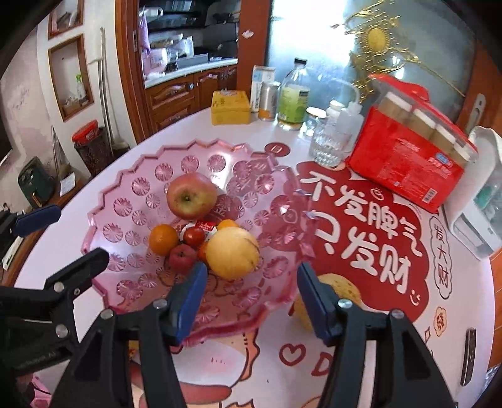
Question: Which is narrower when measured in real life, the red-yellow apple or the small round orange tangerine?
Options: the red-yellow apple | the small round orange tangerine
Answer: the small round orange tangerine

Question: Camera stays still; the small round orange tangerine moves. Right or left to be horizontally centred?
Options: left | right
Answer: right

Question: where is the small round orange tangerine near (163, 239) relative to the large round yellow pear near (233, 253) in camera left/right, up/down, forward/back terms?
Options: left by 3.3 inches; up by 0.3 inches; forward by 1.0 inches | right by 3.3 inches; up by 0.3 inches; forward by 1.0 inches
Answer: left by 3.3 inches; up by 0.3 inches; forward by 1.0 inches

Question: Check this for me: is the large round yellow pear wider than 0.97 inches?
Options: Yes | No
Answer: Yes

